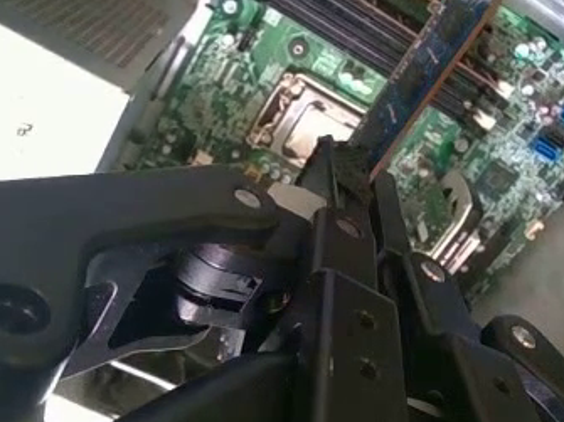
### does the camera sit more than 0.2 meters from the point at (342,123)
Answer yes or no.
Yes

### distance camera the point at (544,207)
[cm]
The estimated depth of the point at (544,207) from the camera is 41.6 centimeters.

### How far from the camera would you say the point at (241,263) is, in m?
The distance from the camera to the point at (241,263) is 0.108 meters.

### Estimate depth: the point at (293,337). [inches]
The camera sees the point at (293,337) at a depth of 3.7 inches.

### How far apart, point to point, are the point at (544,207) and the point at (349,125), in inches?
Measured in 3D, the distance from the point at (544,207) to the point at (349,125) is 5.5 inches.

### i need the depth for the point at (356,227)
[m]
The estimated depth of the point at (356,227) from the camera is 0.127 meters.

